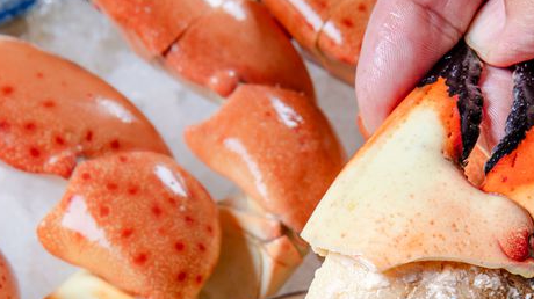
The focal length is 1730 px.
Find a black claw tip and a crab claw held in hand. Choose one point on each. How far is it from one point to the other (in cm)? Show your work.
Black claw tip: at (463, 89), depth ≈ 38.9 cm
Crab claw held in hand: at (428, 277), depth ≈ 35.8 cm
Offset across the image ≈ 4.5 cm
Depth offset = 38.9 - 35.8 = 3.1 cm
Total distance = √(offset across the image² + depth offset²) = √(4.5² + 3.1²) = 5.5 cm
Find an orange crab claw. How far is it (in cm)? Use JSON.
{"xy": [12, 99], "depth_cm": 46.1}
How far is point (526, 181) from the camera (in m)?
0.362
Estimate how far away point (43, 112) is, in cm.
46.2
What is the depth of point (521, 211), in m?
0.357
